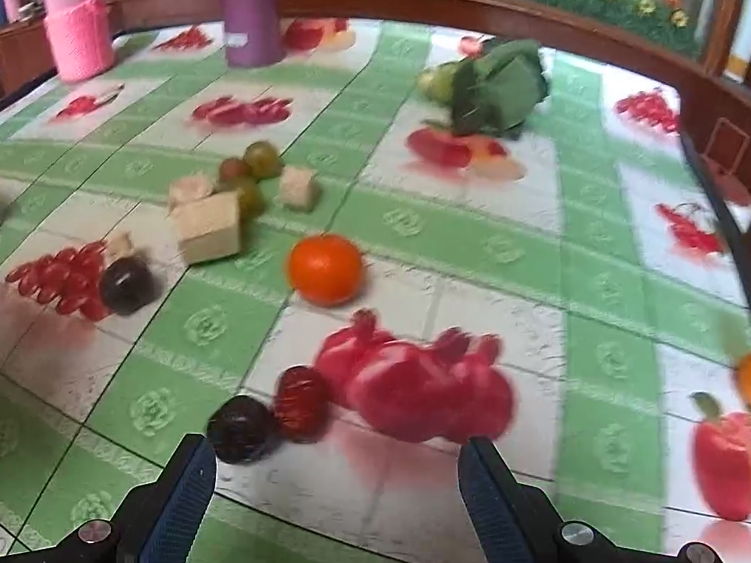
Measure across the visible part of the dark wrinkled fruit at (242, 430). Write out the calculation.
Real span ≈ 2.3 cm
Endpoints: (227, 401), (256, 458)
Apparent span = sqrt((256 - 227)^2 + (458 - 401)^2) = 64 px
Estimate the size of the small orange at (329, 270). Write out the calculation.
Real span ≈ 3.5 cm
Endpoints: (286, 270), (363, 270)
Apparent span = 363 - 286 = 77 px
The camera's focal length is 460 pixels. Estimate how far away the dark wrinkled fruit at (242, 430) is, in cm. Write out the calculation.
Depth = focal length * real span / apparent span = 460 * 2.3 / 64 = 16.5 cm
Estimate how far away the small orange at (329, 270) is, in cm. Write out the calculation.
Depth = focal length * real span / apparent span = 460 * 3.5 / 77 = 20.9 cm
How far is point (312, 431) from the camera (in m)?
0.16
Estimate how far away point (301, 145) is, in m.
0.31
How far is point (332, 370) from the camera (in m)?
0.19
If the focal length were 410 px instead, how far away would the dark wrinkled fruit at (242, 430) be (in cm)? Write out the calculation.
Depth = focal length * real span / apparent span = 410 * 2.3 / 64 = 14.7 cm
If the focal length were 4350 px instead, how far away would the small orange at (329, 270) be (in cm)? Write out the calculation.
Depth = focal length * real span / apparent span = 4350 * 3.5 / 77 = 197.7 cm
